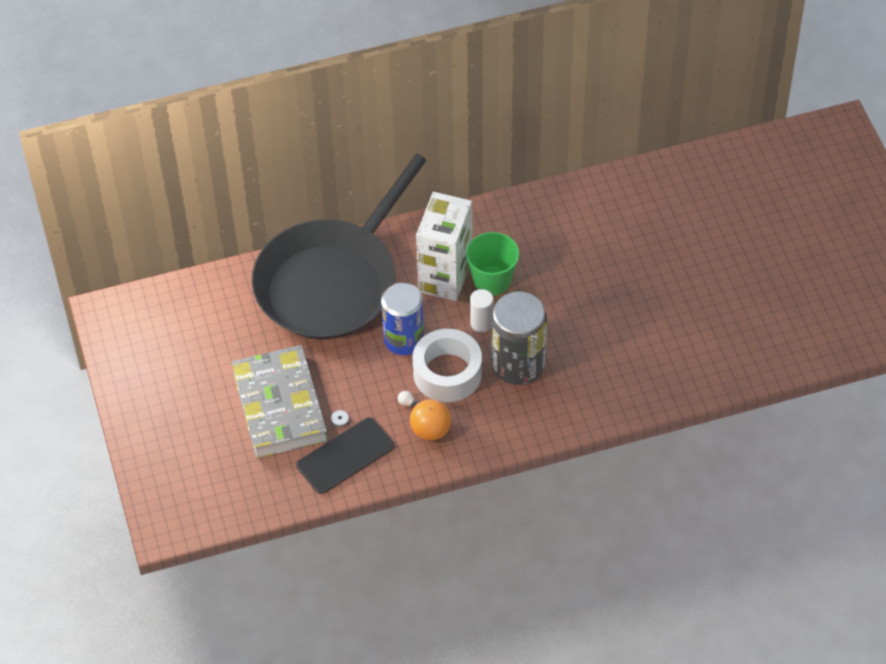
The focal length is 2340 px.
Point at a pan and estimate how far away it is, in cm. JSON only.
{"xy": [328, 271], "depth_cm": 394.3}
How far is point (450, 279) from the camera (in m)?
3.863
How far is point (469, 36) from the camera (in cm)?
411.9
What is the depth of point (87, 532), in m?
4.370
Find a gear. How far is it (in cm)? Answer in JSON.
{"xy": [340, 419], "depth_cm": 376.9}
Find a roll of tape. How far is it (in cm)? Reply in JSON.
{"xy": [447, 346], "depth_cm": 383.0}
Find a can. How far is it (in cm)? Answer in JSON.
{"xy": [402, 318], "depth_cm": 375.6}
